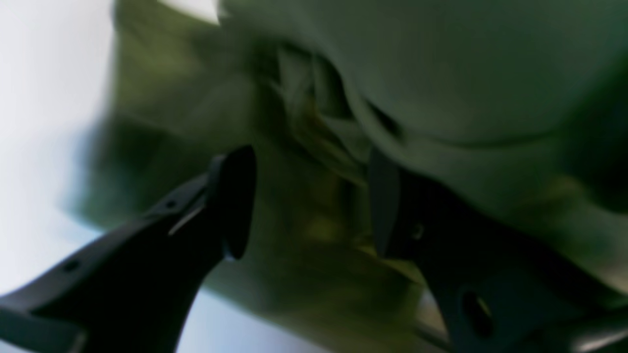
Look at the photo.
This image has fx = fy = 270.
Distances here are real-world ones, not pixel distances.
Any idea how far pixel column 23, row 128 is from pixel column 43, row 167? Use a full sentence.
From pixel column 23, row 128 to pixel column 43, row 167 it is 2.3 cm.
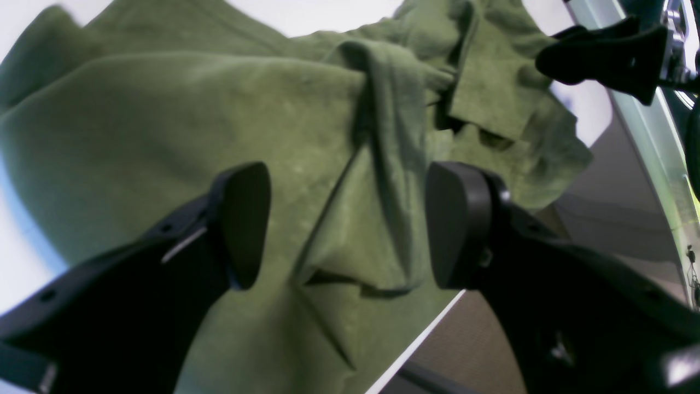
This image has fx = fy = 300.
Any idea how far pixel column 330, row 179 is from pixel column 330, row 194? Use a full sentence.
From pixel column 330, row 179 to pixel column 330, row 194 it is 1.0 cm.
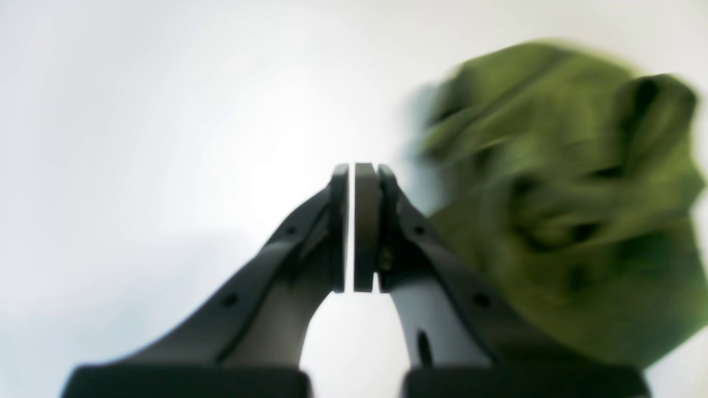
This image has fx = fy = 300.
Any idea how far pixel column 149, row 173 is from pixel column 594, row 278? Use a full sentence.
From pixel column 149, row 173 to pixel column 594, row 278 it is 31.2 cm.
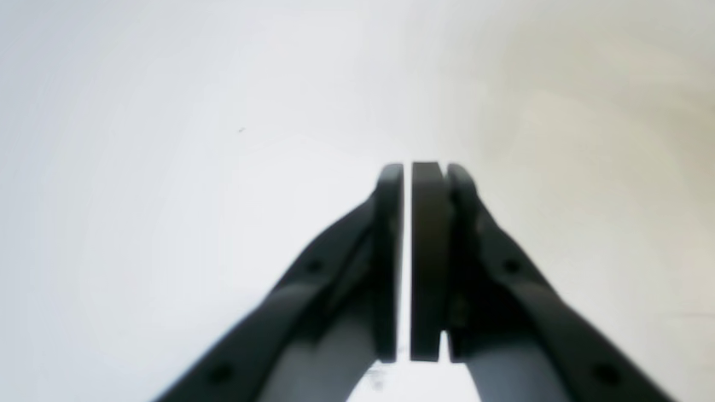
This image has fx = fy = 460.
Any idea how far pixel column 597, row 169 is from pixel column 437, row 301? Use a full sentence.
From pixel column 597, row 169 to pixel column 437, row 301 it is 11.5 cm.
